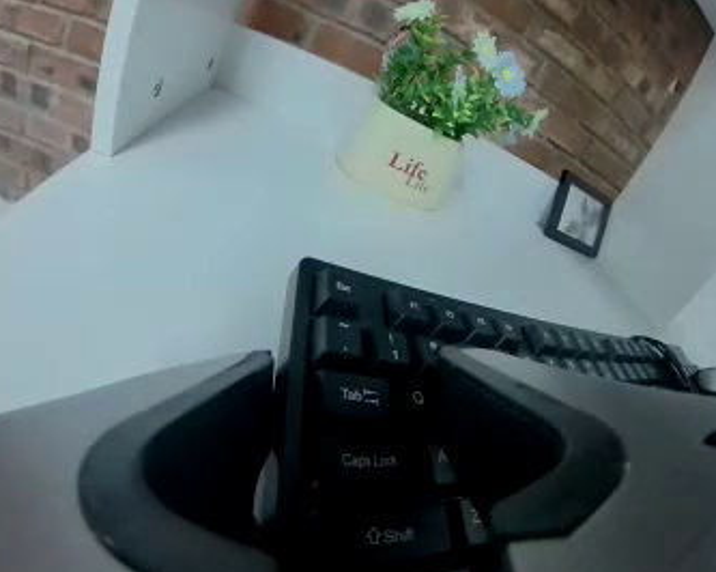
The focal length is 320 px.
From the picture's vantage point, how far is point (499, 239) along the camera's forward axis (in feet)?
1.219

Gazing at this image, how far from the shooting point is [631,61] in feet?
1.261

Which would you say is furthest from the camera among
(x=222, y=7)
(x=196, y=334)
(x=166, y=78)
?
(x=222, y=7)

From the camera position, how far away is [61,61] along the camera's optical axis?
30.4 centimetres

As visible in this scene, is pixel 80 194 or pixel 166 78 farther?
pixel 166 78

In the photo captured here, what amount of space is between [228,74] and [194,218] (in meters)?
0.245

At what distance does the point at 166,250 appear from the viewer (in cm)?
14.8

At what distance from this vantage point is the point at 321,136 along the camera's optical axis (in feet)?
1.129

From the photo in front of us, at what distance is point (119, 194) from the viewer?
0.494 ft

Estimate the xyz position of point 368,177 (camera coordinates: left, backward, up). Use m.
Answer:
(-0.010, -0.284, 0.098)

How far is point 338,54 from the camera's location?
362 millimetres

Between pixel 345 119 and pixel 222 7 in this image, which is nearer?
pixel 222 7

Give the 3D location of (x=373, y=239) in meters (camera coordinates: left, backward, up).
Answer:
(-0.011, -0.244, 0.034)

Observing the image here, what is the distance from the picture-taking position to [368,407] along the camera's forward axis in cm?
11.3

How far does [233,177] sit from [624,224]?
63.0 cm

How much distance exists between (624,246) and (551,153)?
21.4 cm

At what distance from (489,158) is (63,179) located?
0.477 m

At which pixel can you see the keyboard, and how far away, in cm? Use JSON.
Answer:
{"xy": [385, 349], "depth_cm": 11.9}
